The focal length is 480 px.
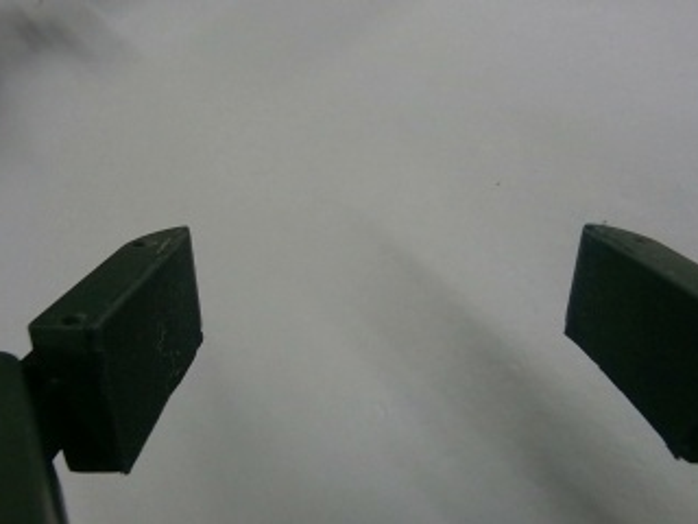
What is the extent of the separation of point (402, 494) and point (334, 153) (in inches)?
5.12

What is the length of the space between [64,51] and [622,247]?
0.353m

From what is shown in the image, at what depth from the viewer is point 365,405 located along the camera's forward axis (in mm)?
143

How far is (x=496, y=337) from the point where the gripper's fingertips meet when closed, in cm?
4.9

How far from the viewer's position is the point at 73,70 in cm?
29.4

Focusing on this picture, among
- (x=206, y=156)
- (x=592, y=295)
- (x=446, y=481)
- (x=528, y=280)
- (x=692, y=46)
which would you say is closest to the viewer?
(x=592, y=295)

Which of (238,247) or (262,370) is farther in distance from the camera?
(238,247)

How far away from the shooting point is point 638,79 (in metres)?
0.174

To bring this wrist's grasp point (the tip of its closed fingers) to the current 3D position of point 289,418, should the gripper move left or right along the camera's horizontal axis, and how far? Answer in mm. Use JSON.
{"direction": "left", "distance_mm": 28}

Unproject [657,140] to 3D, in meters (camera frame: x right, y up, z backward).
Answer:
(0.105, 0.041, -0.159)

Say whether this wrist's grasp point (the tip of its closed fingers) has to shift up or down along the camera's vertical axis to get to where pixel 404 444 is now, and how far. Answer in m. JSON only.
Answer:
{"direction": "down", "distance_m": 0.045}

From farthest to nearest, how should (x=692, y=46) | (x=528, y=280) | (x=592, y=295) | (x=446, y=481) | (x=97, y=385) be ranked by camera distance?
(x=692, y=46) → (x=528, y=280) → (x=446, y=481) → (x=592, y=295) → (x=97, y=385)

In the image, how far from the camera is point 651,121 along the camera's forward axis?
0.164m

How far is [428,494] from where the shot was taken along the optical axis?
12.7 centimetres

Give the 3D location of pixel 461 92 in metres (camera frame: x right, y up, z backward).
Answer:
(0.046, 0.070, -0.195)

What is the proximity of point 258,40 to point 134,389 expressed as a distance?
22.7cm

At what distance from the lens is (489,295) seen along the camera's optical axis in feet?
0.490

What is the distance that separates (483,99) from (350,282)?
0.093 metres

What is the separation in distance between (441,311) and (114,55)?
0.263 meters

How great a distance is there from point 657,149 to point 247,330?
0.501ft

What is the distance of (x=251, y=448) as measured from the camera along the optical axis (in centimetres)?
14.7

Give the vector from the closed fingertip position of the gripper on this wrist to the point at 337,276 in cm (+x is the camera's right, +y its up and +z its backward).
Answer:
(-1.3, 0.1, -5.6)

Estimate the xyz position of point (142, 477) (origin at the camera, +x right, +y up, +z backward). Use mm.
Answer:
(-66, -69, -152)

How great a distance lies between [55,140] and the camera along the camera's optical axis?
0.260 metres

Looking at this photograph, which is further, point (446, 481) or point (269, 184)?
point (269, 184)

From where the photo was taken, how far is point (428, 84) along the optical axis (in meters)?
0.203

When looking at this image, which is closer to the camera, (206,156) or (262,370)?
(262,370)
